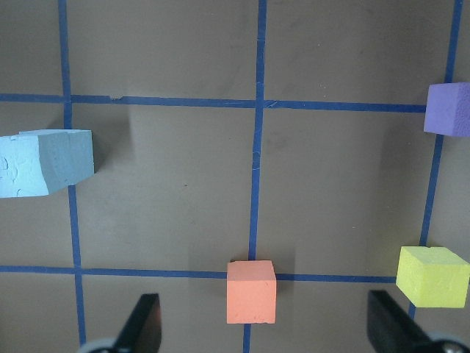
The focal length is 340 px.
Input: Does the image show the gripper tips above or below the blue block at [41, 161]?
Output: below
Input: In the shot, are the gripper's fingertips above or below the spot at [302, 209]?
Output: below
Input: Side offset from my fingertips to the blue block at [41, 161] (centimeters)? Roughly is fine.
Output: 20 cm to the left
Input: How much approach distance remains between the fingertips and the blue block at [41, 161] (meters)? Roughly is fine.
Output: approx. 0.18 m
